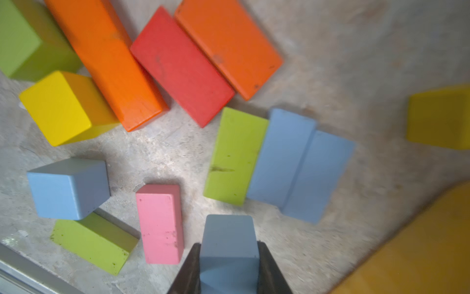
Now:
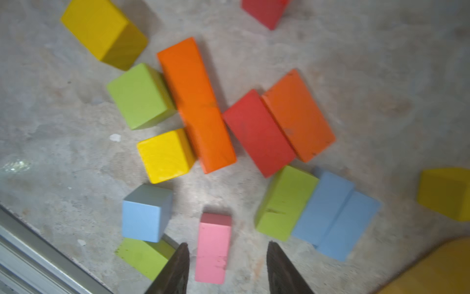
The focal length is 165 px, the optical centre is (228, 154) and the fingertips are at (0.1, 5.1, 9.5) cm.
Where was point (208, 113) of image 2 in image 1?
[112, 50]
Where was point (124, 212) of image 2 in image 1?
[32, 186]
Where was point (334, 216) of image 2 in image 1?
[296, 167]
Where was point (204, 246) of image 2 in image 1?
[146, 221]
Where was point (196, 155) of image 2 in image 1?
[113, 110]
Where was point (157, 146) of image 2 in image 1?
[42, 96]
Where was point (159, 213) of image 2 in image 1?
[72, 183]
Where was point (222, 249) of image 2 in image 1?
[168, 223]
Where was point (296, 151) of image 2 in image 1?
[232, 86]
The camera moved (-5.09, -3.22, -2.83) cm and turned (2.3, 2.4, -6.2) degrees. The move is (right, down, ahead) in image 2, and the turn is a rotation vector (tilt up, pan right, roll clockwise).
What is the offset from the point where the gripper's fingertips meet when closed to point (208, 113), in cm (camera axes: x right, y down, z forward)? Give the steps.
In image 1: (112, 50)
Lens distortion: small
With the camera's turn undone = (112, 50) rotated by (-2.3, -2.4, 6.2) degrees = (116, 44)
Parallax in x = 116 - 208 = -92 px
Pixels from centre = 116 - 228 = -112 px
Depth = (focal length · move right - pixels from centre · move ahead) / parallax = (165 · (-5.09) - (-112) · (-2.83)) / (-92) = (-839.85 - 316.96) / (-92) = -1156.81 / (-92) = 12.6 cm
Right of the camera ≈ -1.6 cm
Down from the camera ≈ -2.9 cm
From the fingertips = (right, down, depth) - fingertips = (-1.6, -2.9, 12.6) - (0.1, 5.1, 9.5) = (-1.7, -8.0, 3.1) cm
Between the fingers? no
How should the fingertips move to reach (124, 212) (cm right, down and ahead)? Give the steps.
In image 1: (32, 186)
Lens distortion: small
With the camera's turn undone = (32, 186) rotated by (-2.3, -2.4, 6.2) degrees = (10, 172)
Parallax in x = 10 - 124 = -114 px
Pixels from centre = 10 - 228 = -218 px
Depth = (focal length · move right - pixels from centre · move ahead) / parallax = (165 · (-5.09) - (-218) · (-2.83)) / (-114) = (-839.85 - 616.94) / (-114) = -1456.79 / (-114) = 12.8 cm
Right of the camera ≈ -8.1 cm
Down from the camera ≈ 4.2 cm
From the fingertips = (right, down, depth) - fingertips = (-8.1, 4.2, 12.8) - (0.1, 5.1, 9.5) = (-8.2, -0.9, 3.3) cm
Between the fingers? no
